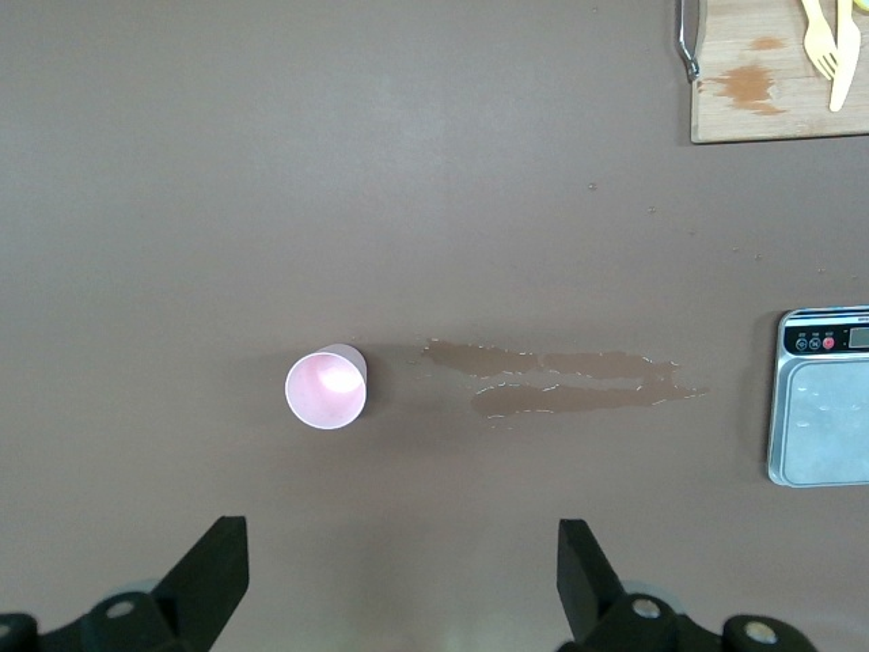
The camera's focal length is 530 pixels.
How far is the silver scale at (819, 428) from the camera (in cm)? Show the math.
Actual span ≈ 19.8 cm
Edges: (818, 309), (818, 485)
Apparent span = 485 - 309 = 176 px
Depth = focal length × actual span / apparent span = 530 × 19.8 / 176 = 59.6 cm
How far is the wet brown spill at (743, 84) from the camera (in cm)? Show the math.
Actual span ≈ 4.5 cm
Edges: (738, 68), (753, 112)
Apparent span = √((753 - 738)² + (112 - 68)²) = 46 px
Depth = focal length × actual span / apparent span = 530 × 4.5 / 46 = 51.8 cm
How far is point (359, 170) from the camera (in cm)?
53.7
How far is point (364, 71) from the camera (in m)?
0.517
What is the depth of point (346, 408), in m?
0.546
